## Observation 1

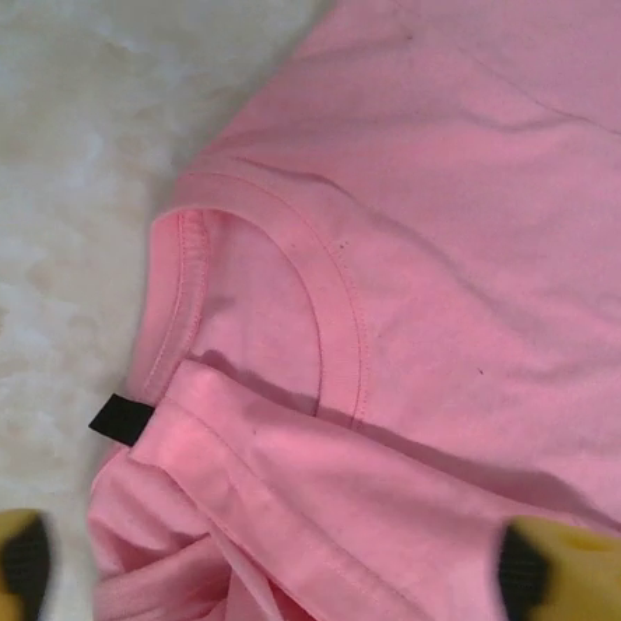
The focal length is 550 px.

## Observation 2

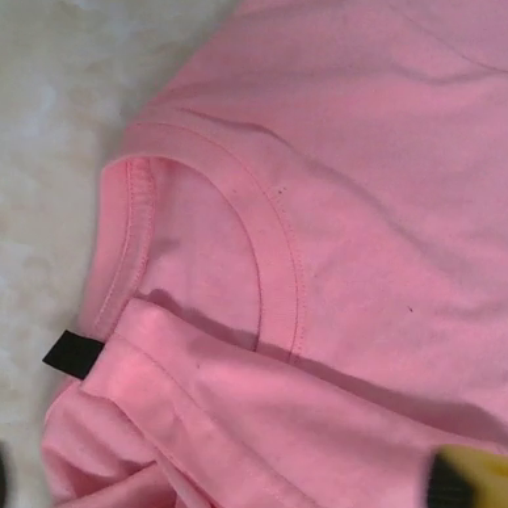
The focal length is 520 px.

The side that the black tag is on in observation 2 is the left.
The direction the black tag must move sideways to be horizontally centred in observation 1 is right.
